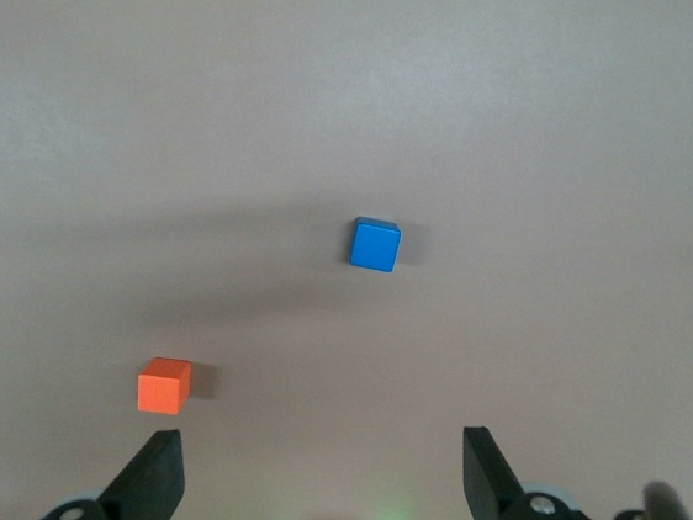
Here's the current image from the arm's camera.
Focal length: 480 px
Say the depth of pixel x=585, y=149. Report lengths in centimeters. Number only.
56
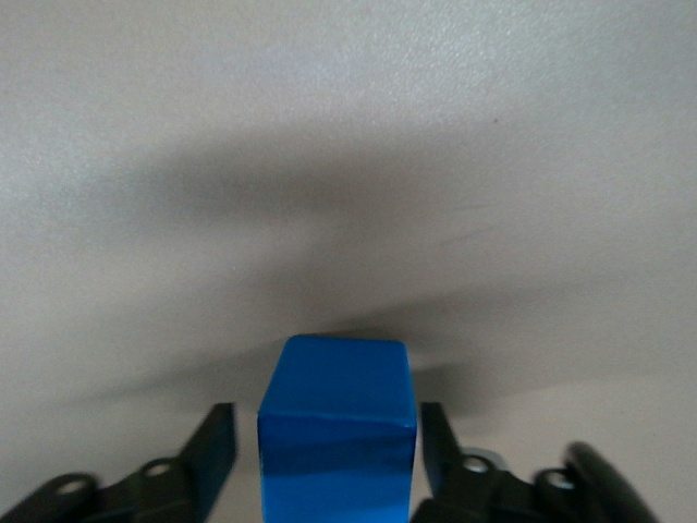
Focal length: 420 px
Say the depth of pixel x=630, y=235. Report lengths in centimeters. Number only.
15
